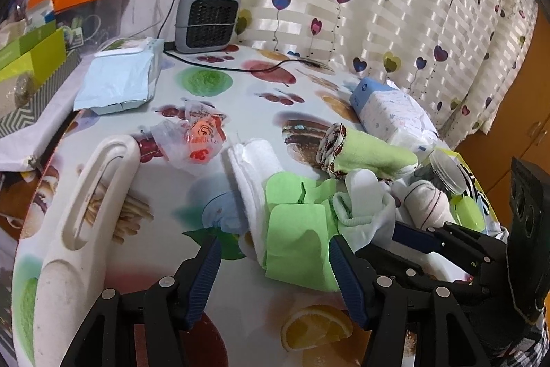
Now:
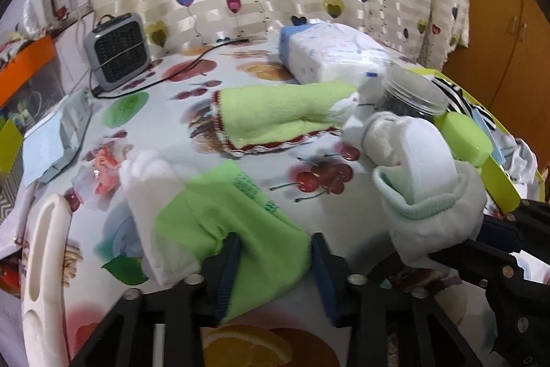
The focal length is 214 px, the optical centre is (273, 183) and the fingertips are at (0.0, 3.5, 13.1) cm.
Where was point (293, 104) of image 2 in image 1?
[384, 157]
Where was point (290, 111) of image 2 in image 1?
[381, 161]
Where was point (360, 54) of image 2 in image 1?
[421, 132]
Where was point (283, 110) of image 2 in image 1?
[378, 159]
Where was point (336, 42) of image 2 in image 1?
[410, 116]
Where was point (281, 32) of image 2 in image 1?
[359, 77]
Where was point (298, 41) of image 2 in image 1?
[381, 100]
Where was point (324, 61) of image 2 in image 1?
[400, 128]
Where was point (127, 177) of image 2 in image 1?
[238, 158]
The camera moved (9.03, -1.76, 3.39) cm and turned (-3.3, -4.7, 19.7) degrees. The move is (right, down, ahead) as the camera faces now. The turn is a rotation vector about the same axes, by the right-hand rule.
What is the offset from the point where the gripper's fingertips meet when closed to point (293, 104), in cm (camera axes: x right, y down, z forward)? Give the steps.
Match in image 1: (384, 157)
Lens distortion: too large to triangulate
Depth ≈ 13.8 cm
Right of the camera ≈ 1.3 cm
Down from the camera ≈ -5.3 cm
From the fingertips = (right, down, depth) - fingertips = (1.3, -5.3, 13.8) - (0.0, 3.5, 13.1) = (1.3, -8.8, 0.7) cm
Between the fingers? no
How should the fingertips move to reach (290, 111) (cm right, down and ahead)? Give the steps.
Match in image 1: (381, 161)
Lens distortion: too large to triangulate
Depth ≈ 14.0 cm
Right of the camera ≈ 1.2 cm
Down from the camera ≈ -4.9 cm
From the fingertips = (right, down, depth) - fingertips = (1.2, -4.9, 14.0) - (0.0, 3.5, 13.1) = (1.2, -8.4, 0.9) cm
Between the fingers? no
